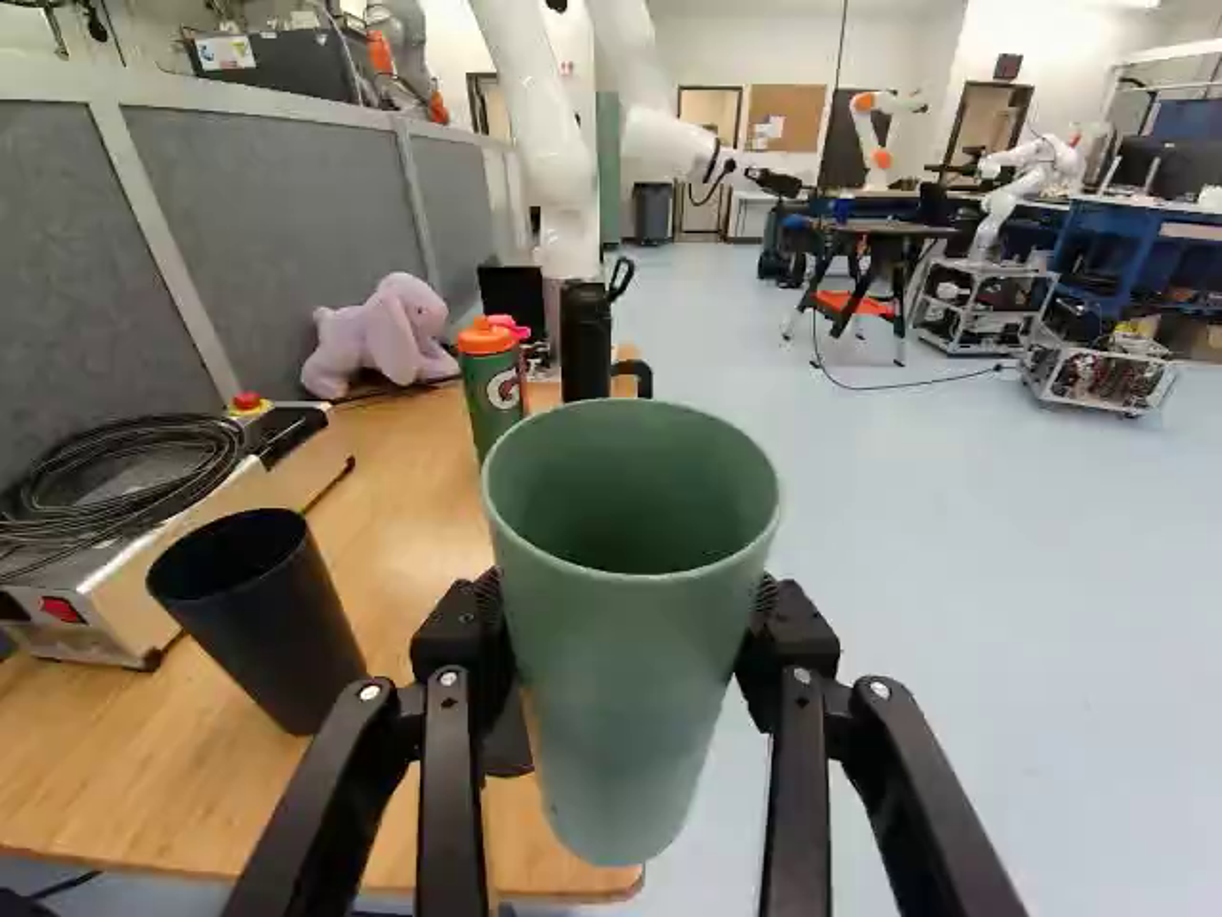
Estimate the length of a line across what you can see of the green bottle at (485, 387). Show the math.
Real size ≈ 7.7 cm
Edges: (464, 391), (525, 381)
Size in the image = √((525 - 464)² + (391 - 381)²) = 62 px
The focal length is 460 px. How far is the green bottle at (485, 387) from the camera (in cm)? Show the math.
Depth = focal length · real size / size in the image = 460 · 7.7 / 62 = 57.1 cm
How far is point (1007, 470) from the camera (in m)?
1.962
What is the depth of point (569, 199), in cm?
82.1
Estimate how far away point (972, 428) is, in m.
2.290
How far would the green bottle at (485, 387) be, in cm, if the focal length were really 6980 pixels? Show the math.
Depth = focal length · real size / size in the image = 6980 · 7.7 / 62 = 866.9 cm
